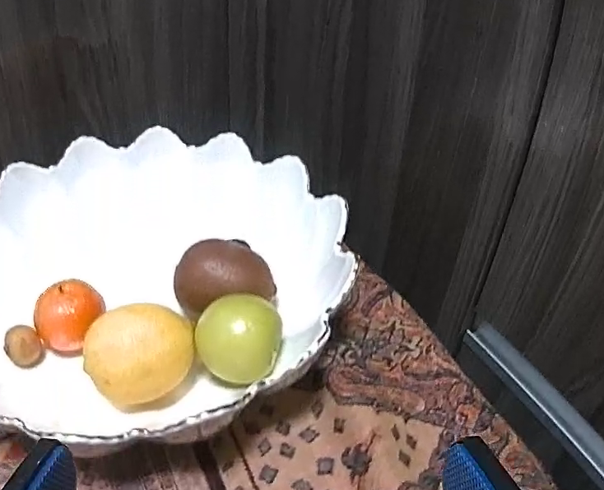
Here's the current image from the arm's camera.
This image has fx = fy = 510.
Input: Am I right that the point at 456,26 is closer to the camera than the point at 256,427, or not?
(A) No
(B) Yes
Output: A
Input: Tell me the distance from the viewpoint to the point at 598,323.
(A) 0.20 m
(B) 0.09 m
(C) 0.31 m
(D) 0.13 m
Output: C
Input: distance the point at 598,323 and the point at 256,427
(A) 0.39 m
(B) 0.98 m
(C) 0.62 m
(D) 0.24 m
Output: D
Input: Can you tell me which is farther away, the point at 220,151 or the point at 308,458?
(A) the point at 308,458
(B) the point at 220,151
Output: B
